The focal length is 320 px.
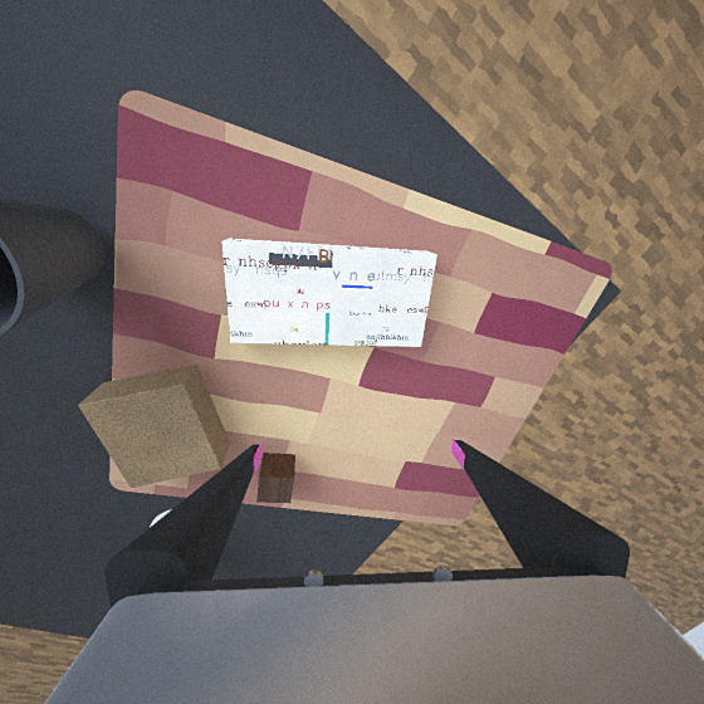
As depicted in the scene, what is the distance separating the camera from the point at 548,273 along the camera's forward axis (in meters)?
0.328

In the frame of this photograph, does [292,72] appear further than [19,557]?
No

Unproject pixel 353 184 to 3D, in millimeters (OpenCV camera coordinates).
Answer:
(2, -142, 272)

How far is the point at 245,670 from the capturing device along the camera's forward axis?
0.062 m

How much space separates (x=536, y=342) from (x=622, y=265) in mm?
1349

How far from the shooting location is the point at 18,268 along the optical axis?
0.175 m

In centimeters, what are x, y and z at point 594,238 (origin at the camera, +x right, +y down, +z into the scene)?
(93.5, -44.0, 124.7)

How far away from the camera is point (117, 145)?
0.242m

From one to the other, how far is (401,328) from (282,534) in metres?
0.333

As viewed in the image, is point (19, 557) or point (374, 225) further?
point (19, 557)

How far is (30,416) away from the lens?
1.058 feet

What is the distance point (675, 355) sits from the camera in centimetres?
153.9

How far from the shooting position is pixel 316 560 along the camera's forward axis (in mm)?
468

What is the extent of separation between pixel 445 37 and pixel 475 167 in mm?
1015

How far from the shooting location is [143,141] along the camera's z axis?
24.3 cm

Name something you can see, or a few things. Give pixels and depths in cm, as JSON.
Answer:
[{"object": "block", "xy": [275, 478], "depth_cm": 34.6}, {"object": "box", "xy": [326, 293], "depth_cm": 28.1}]

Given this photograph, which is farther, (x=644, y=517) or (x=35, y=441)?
(x=644, y=517)

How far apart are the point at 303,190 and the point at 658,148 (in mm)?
1535
